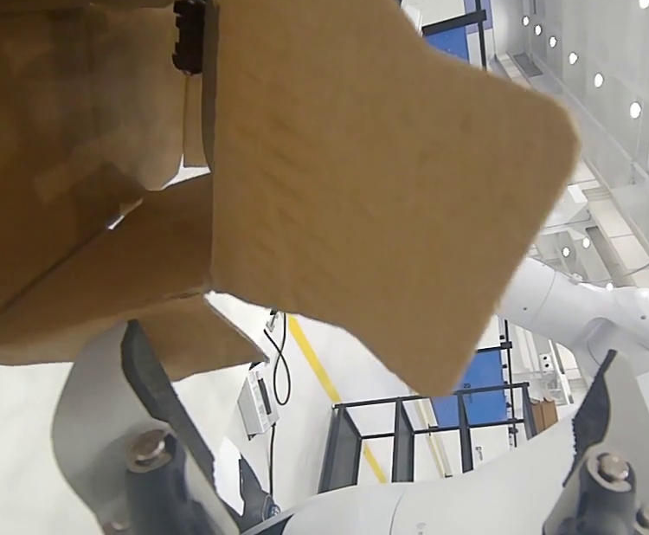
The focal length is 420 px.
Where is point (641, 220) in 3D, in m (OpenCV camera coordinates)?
(3.858, -0.635, 4.625)

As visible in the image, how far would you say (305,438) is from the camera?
1.97 m

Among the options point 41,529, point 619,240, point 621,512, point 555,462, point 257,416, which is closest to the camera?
point 621,512

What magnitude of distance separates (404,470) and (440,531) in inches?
63.50

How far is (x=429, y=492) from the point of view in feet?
1.49

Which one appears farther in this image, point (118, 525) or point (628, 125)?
point (628, 125)

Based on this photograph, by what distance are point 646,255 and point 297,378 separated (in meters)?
4.75

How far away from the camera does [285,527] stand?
0.49 metres

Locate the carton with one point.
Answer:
[35,157]

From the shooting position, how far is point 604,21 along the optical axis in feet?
16.35

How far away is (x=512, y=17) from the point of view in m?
6.26

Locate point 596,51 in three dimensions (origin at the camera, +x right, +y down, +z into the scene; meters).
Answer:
(3.496, -2.836, 5.216)

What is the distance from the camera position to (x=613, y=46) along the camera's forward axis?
489.1cm

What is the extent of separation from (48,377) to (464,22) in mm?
2938

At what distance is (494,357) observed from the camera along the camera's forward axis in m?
3.70

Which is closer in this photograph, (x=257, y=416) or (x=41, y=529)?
(x=41, y=529)

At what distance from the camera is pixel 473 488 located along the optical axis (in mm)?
415

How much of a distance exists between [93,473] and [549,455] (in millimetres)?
426
